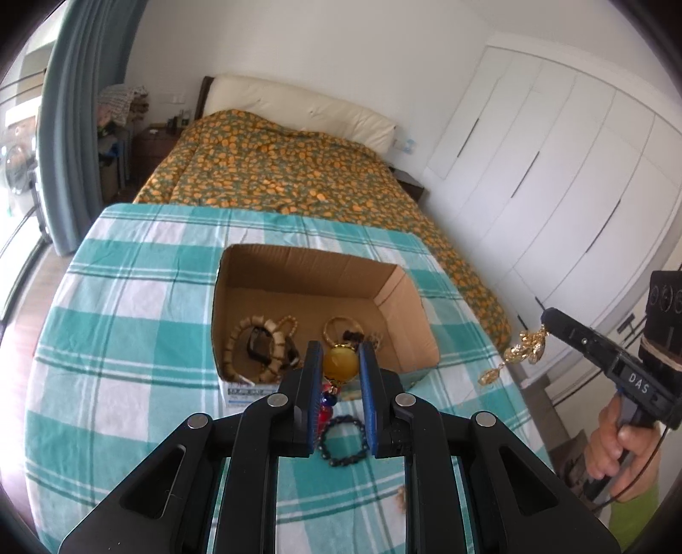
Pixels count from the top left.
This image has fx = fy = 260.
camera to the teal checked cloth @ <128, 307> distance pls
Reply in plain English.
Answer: Relative to the camera, the teal checked cloth @ <128, 307> sits at a depth of 300 mm.
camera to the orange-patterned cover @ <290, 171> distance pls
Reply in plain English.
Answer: Relative to the camera, the orange-patterned cover @ <290, 171> sits at a depth of 1547 mm.
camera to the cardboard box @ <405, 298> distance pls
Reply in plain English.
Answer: Relative to the camera, the cardboard box @ <405, 298> sits at a depth of 433 mm.
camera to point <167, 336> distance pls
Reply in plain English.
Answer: Relative to the camera, point <167, 336> sits at a depth of 302 mm.
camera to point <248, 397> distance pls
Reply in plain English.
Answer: Relative to the camera, point <248, 397> sits at a depth of 259 mm.
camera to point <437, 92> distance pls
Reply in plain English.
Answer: Relative to the camera, point <437, 92> sits at a depth of 2016 mm.
